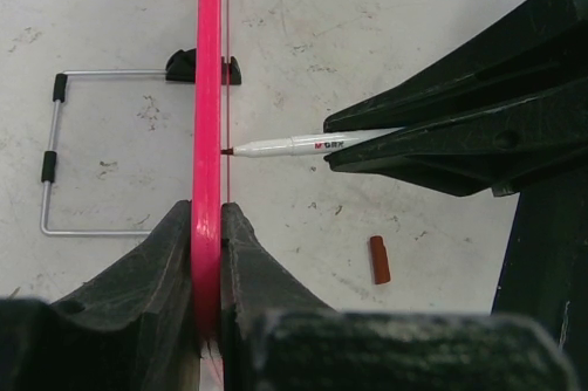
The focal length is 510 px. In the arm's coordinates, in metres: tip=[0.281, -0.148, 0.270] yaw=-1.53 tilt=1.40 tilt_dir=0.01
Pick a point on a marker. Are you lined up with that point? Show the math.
Marker: pixel (300, 145)
Spot straight below the gripper: (155, 347)
Offset right in the image: about 0.052 m
Offset up in the image: about 0.065 m
Image right, in the arm's axes = (cos(yaw), sin(yaw)) = (cos(-1.53), sin(-1.53)) = (0.041, -0.999)
Image up, in the arm's axes = (-sin(yaw), cos(yaw)) = (0.999, 0.041)
Move = offset right * image right + offset up * image up = 0.052 * (0.041, -0.999) + 0.065 * (0.999, 0.041) = (0.067, -0.049) m
Goal = tip + move = (0.281, -0.148) + (0.067, -0.049) = (0.348, -0.197) m
Distance to move = sqrt(0.067^2 + (-0.049)^2) = 0.083 m
Lined up (within 0.02 m)? 0.083 >= 0.02, so no
